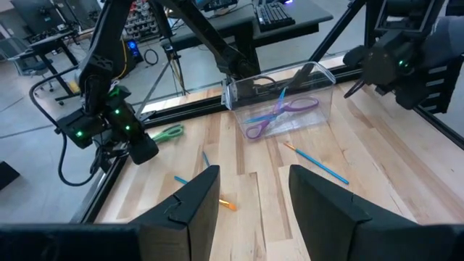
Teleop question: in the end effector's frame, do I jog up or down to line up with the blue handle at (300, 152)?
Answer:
Down.
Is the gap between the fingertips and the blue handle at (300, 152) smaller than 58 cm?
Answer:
Yes.
